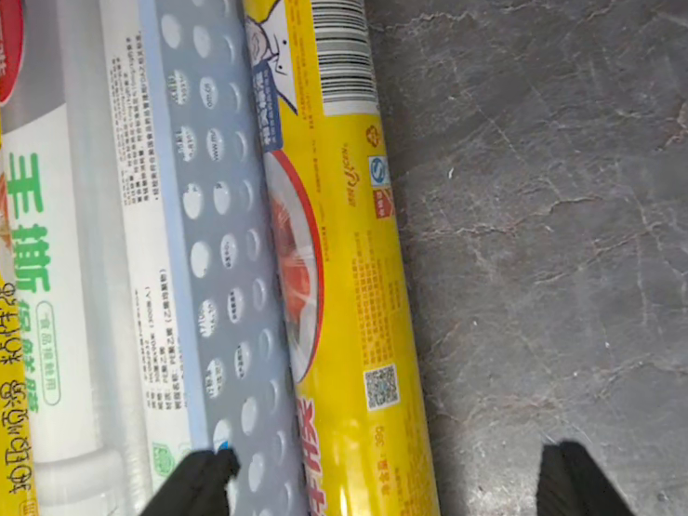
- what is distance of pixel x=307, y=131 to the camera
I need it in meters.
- That's 0.190 m.
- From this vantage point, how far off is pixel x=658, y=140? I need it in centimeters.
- The depth is 18.9 cm.
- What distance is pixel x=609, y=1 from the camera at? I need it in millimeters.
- Roughly 189 mm.
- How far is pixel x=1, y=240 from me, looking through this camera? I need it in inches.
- Somewhere near 9.7 in.
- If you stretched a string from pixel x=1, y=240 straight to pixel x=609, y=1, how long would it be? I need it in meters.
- Roughly 0.234 m.
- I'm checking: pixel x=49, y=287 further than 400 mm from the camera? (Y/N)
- N
